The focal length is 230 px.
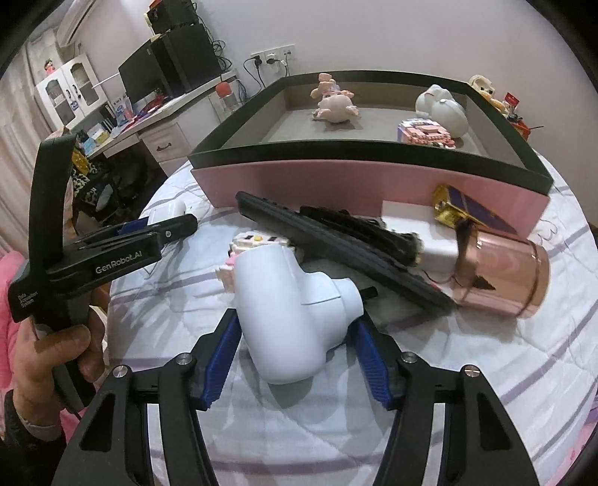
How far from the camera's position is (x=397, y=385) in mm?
63

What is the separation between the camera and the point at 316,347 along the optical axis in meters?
0.09

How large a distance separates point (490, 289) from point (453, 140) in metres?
0.20

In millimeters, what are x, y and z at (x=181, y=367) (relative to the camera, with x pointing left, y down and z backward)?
(40, 39, -67)

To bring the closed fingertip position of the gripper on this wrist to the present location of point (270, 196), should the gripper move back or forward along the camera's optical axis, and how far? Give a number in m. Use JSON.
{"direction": "forward", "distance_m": 0.046}

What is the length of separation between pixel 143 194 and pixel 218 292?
1.77m

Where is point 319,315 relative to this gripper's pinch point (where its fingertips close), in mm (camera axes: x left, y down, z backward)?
(-9, -12, 38)

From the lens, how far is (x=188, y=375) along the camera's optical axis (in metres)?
0.07

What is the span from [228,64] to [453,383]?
147.3cm

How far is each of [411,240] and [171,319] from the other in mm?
159

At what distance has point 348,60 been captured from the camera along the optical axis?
30.12 inches

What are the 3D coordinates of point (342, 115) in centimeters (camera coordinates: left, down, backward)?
(-5.5, -16.2, -22.7)

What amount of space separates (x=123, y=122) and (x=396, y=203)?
2257mm

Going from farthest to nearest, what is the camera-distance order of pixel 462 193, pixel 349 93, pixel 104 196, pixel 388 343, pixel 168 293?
pixel 104 196 → pixel 349 93 → pixel 168 293 → pixel 462 193 → pixel 388 343

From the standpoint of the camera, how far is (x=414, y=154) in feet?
0.36

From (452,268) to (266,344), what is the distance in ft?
0.37

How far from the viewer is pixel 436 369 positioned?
0.07 m

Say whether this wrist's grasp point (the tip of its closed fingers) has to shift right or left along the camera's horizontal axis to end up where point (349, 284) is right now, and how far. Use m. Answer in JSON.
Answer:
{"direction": "right", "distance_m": 0.024}

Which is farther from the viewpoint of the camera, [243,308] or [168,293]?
[168,293]

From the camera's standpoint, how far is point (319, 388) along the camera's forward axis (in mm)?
103

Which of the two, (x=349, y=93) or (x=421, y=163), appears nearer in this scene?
(x=421, y=163)

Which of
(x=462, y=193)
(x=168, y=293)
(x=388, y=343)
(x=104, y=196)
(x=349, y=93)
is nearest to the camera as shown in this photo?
(x=388, y=343)

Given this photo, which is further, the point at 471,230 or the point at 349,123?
the point at 349,123

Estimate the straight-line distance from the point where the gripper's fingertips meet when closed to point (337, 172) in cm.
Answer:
9.3

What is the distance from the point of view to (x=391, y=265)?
91 mm

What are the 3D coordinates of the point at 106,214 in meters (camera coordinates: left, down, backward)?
(1.295, -0.283, -1.176)

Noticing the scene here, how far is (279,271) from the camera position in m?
0.09
